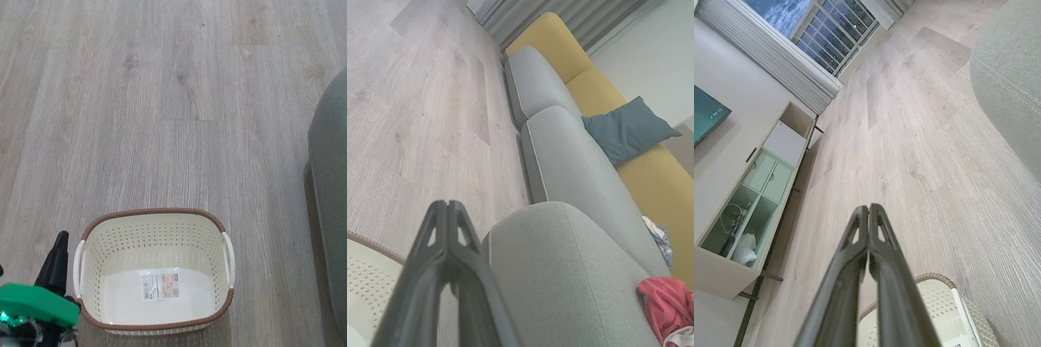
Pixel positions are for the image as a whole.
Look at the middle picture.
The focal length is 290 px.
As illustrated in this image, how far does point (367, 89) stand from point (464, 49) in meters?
1.424

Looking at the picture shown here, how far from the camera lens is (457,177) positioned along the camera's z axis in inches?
41.55

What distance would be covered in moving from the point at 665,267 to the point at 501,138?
0.998m

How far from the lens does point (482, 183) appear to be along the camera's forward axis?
1.195 metres

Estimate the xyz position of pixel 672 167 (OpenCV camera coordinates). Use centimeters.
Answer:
(85.8, -3.6, 186.0)

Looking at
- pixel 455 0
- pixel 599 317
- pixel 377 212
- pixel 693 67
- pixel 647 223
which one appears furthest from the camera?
pixel 455 0

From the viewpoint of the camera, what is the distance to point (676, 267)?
1.488 meters

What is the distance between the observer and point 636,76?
9.683 feet

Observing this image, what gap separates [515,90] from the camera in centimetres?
226.8

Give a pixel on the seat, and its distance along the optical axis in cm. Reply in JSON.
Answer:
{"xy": [561, 277], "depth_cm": 59.1}

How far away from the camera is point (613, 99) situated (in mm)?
2470

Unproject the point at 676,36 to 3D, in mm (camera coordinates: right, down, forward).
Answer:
(1399, -1247, 2913)

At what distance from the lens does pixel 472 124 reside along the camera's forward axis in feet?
4.781

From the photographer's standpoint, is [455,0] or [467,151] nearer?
[467,151]

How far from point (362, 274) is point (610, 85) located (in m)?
2.584

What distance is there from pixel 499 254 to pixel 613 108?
1.941m

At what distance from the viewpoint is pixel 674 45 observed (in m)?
2.870

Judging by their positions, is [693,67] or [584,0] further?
[584,0]
